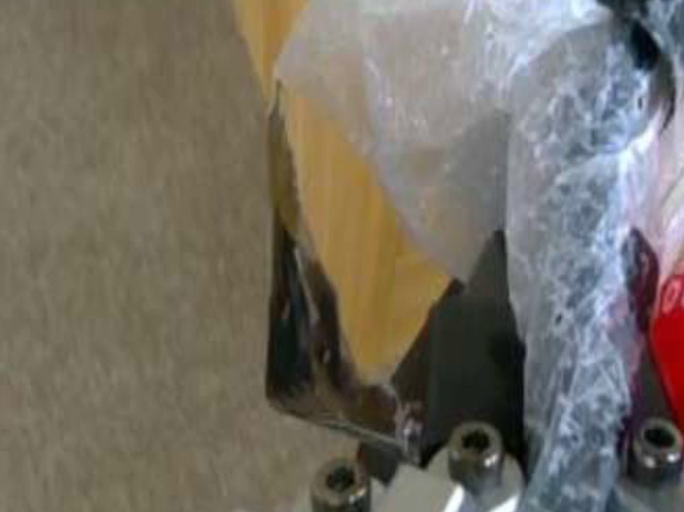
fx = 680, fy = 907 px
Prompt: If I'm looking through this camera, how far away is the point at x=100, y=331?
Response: The camera is 460 millimeters from the point at x=100, y=331.

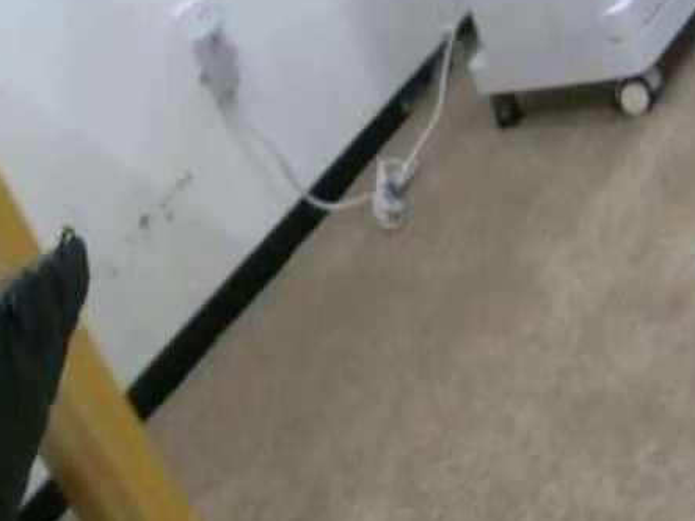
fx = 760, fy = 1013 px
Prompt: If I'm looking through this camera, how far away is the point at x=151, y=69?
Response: The camera is 1243 millimeters from the point at x=151, y=69.

